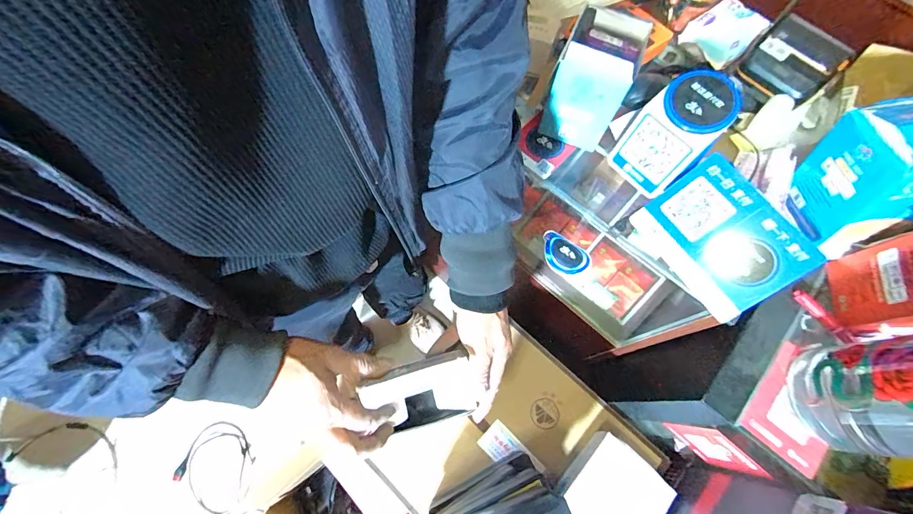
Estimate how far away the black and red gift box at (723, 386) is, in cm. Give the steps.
Edge pixels: (613, 404), (818, 467)
True size ≈ 29.8 cm
Size in the image = sqrt((818 - 613)^2 + (467 - 404)^2) = 214 px
Focal length ≈ 390 px
Depth = focal length * true size / size in the image = 390 * 29.8 / 214 = 54.3 cm
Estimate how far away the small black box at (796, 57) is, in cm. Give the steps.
Edge pixels: (821, 30), (763, 95)
True size ≈ 12.6 cm
Size in the image = sqrt((821 - 763)^2 + (95 - 30)^2) = 87 px
Depth = focal length * true size / size in the image = 390 * 12.6 / 87 = 56.5 cm
